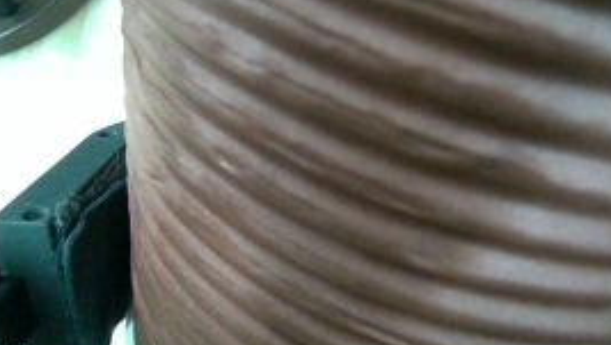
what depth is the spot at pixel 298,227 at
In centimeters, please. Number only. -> 4.7
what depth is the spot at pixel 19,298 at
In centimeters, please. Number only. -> 6.3
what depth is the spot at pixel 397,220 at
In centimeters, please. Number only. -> 4.5
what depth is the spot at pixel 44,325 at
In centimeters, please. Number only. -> 6.7
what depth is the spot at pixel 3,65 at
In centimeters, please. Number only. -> 15.9
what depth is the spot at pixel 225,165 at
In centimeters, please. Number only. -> 4.8
